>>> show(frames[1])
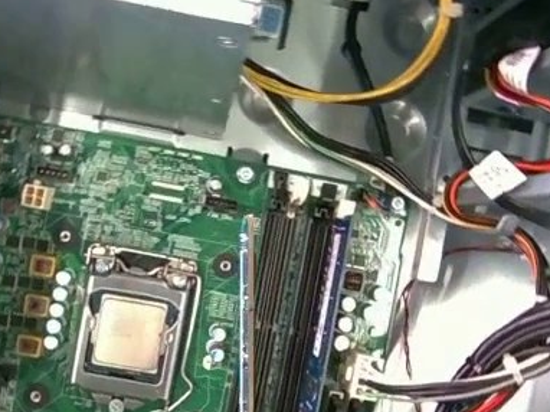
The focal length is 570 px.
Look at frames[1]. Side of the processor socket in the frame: left.
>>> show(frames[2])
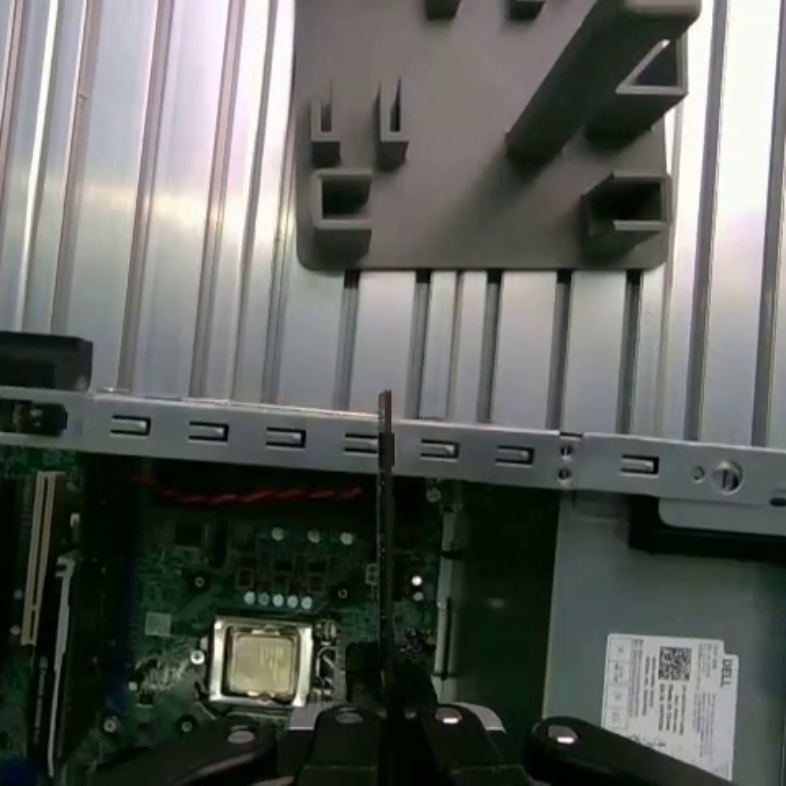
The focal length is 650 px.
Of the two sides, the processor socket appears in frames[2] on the left.
